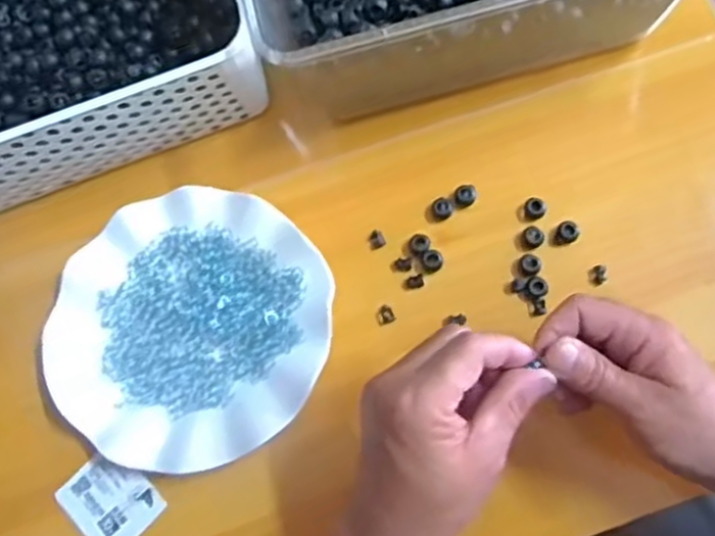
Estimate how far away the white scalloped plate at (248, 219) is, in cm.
48.0
